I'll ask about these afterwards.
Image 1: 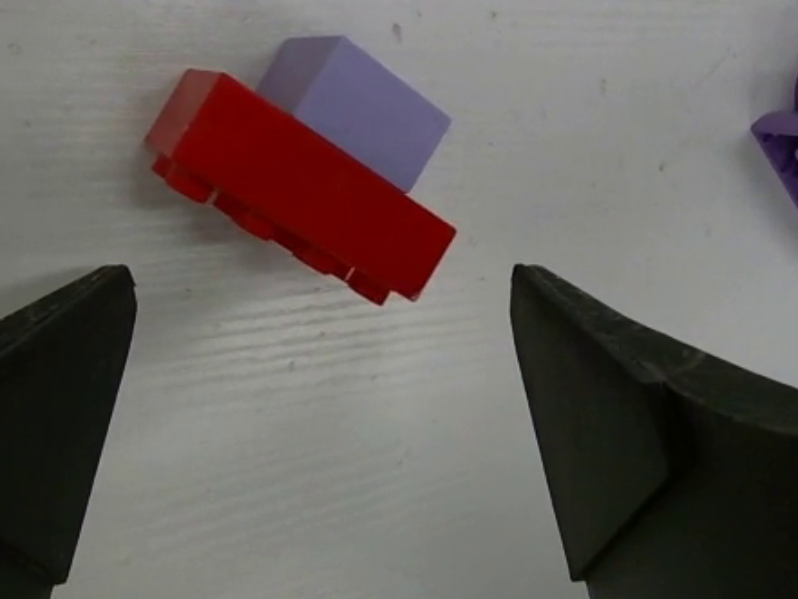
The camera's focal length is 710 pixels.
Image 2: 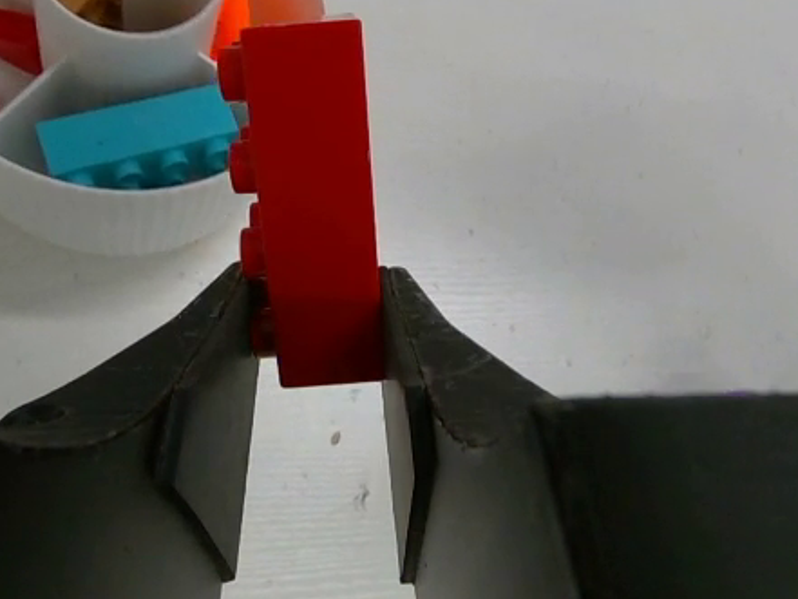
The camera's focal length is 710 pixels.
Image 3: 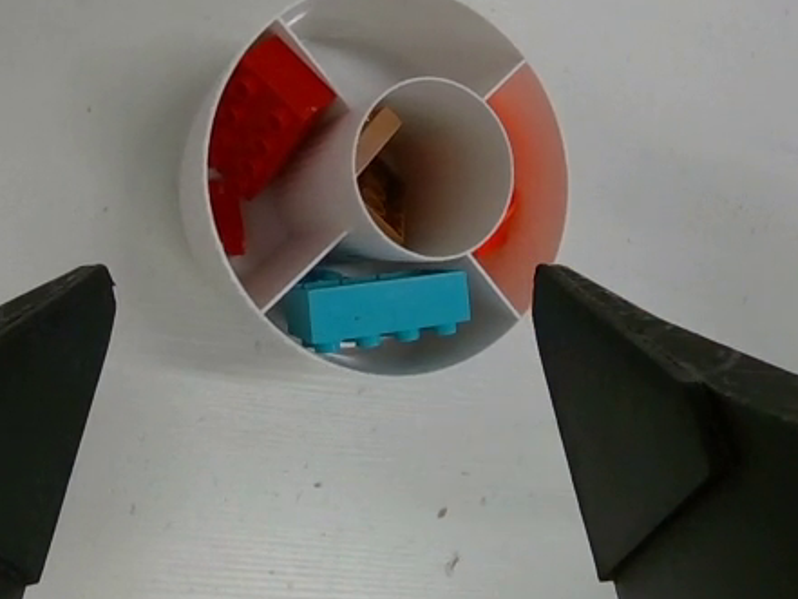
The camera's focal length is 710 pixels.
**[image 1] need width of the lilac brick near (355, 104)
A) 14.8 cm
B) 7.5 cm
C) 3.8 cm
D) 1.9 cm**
D) 1.9 cm

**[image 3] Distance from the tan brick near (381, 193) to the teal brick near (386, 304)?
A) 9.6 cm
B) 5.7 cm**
B) 5.7 cm

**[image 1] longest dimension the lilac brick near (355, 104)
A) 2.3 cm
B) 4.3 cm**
B) 4.3 cm

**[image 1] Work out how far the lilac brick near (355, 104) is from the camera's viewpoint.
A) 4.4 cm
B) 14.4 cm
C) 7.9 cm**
B) 14.4 cm

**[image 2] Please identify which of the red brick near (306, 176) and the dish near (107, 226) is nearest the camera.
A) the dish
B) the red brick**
B) the red brick

